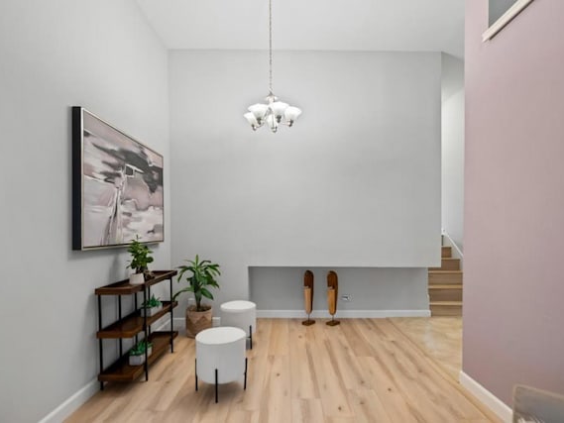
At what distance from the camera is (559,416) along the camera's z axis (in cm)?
140

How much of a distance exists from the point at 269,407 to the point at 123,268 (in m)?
1.68

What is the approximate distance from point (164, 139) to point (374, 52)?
113 inches

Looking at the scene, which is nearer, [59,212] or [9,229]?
[9,229]

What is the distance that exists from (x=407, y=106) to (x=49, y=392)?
181 inches

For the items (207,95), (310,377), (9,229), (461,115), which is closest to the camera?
(9,229)

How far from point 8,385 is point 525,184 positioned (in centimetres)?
308

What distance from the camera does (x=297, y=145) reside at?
4.49 meters

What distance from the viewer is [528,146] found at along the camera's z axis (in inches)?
82.9

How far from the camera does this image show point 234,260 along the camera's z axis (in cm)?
446

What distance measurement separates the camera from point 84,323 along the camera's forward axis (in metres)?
2.49

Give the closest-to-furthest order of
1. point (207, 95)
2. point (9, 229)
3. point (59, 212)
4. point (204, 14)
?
point (9, 229), point (59, 212), point (204, 14), point (207, 95)

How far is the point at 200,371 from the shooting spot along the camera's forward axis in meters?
2.55

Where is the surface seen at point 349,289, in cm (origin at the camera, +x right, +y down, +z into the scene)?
(92, 107, 480)

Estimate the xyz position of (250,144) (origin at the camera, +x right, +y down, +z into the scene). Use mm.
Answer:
(-408, -860, 4469)

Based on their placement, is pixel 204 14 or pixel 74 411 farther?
pixel 204 14

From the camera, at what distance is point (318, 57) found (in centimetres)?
451

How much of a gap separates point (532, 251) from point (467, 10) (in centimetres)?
195

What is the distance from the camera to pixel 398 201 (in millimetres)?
4526

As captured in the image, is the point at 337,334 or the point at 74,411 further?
the point at 337,334

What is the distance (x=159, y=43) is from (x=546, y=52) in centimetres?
378

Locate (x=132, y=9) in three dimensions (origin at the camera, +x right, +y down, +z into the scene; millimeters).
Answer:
(-1433, -1933, 3323)

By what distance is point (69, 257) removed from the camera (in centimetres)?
232
